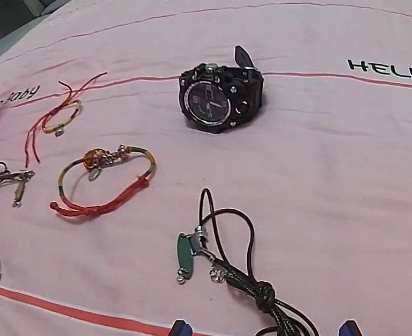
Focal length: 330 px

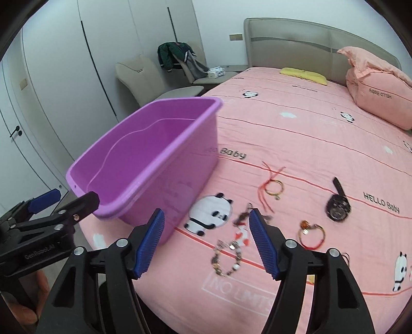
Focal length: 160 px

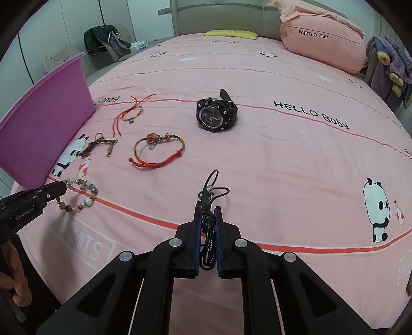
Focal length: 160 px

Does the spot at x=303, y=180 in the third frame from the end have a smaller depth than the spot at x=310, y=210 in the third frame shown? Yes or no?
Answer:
No.
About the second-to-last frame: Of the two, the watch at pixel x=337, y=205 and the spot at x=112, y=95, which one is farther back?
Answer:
The spot at x=112, y=95.
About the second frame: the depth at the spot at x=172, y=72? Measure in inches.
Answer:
About 57 inches.
